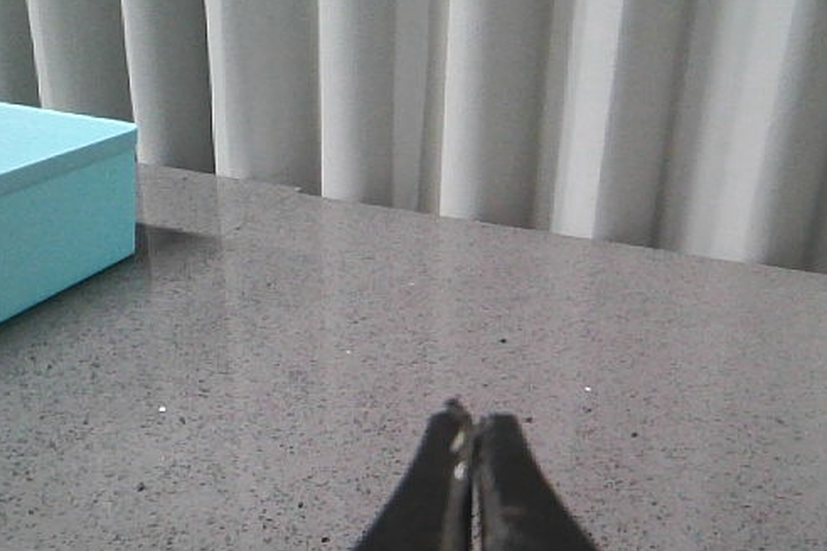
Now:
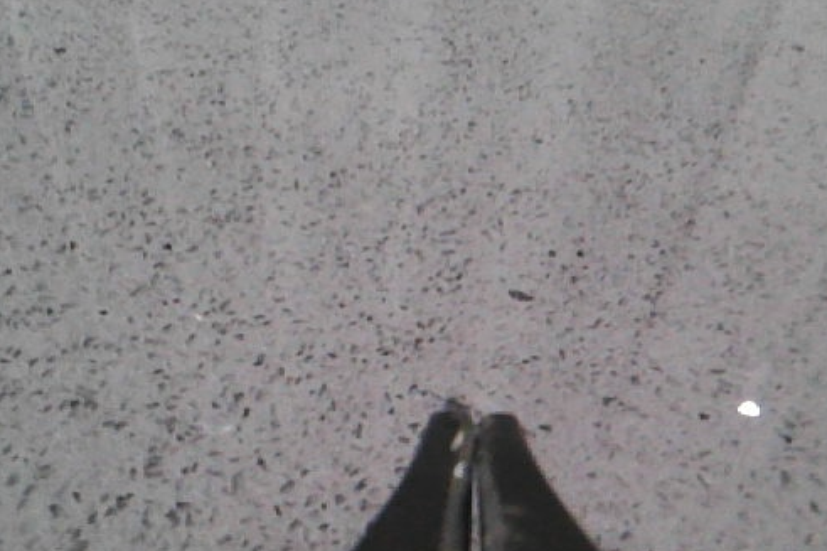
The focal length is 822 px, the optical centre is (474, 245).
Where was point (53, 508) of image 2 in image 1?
out of view
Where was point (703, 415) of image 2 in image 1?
out of view
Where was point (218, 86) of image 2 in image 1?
out of view
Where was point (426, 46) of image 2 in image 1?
hidden
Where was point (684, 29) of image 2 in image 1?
[775, 524]
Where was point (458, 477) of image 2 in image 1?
on the gripper
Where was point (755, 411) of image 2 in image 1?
out of view
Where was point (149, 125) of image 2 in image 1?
out of view
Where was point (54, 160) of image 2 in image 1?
out of view
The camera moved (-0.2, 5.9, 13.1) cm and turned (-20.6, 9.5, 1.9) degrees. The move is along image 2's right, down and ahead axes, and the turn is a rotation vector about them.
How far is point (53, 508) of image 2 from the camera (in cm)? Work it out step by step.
In image 1: out of view, so can't triangulate
Depth ≈ 14.9 cm
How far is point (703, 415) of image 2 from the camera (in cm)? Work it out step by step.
In image 1: out of view, so can't triangulate
Depth ≈ 17.9 cm
